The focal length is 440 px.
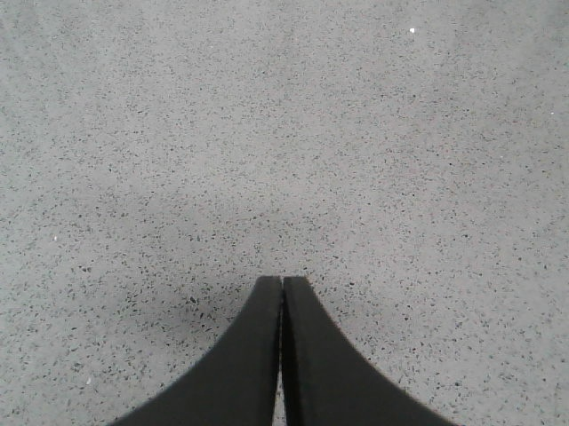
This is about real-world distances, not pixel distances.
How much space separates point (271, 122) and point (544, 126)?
0.263 metres

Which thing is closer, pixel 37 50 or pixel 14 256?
pixel 14 256

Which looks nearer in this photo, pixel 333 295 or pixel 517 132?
pixel 333 295

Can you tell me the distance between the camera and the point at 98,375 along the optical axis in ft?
0.954

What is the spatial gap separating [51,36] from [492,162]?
0.463 metres

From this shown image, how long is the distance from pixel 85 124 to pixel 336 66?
255 mm

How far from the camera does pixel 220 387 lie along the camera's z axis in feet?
0.227

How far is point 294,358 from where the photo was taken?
84 millimetres

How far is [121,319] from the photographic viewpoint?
31.1 centimetres

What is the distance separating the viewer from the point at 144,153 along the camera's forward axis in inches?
15.38

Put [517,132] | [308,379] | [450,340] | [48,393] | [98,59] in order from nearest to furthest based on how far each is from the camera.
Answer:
[308,379]
[48,393]
[450,340]
[517,132]
[98,59]

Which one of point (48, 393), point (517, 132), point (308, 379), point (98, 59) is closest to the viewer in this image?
point (308, 379)

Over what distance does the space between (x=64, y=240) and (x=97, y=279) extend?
45mm

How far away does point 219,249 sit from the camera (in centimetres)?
34.2

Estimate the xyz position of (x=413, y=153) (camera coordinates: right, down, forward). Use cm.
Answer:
(12.1, -4.6, 40.2)

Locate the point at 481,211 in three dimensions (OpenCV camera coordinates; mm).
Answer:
(168, 7, 372)

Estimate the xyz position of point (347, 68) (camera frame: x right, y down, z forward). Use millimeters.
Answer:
(69, -140, 459)

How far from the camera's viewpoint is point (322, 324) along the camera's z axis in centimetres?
9.3

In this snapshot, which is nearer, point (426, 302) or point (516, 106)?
point (426, 302)

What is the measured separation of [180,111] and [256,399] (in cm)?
38.3

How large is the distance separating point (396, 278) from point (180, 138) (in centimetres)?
22.5

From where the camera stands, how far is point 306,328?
0.295 ft

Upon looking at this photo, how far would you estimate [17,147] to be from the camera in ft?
1.274
